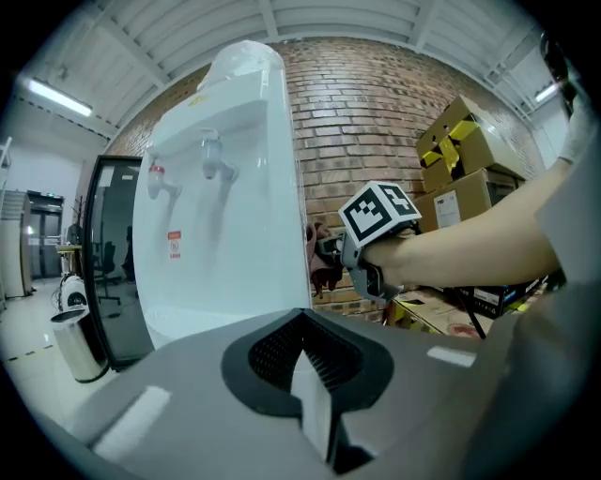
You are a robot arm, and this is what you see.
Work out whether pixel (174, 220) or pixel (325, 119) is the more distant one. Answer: Pixel (325, 119)
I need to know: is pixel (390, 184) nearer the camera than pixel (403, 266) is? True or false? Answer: False
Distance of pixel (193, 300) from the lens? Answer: ~17.3 cm
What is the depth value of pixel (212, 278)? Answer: ~17.1 cm
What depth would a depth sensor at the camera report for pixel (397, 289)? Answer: ~18.6 cm
